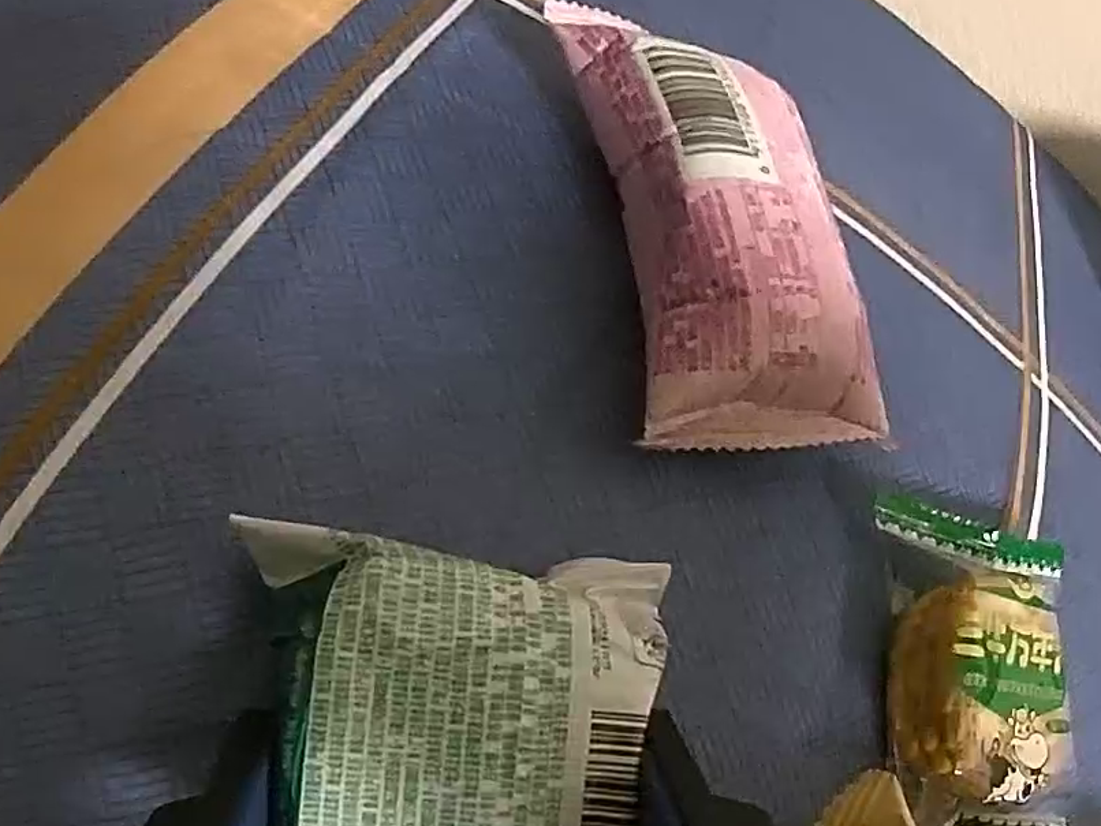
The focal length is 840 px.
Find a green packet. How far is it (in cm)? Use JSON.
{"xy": [455, 802], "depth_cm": 10.1}
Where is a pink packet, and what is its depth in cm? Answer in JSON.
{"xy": [751, 302], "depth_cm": 13.9}
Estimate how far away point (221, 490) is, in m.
0.134
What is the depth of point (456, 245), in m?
0.162
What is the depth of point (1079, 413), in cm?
21.4
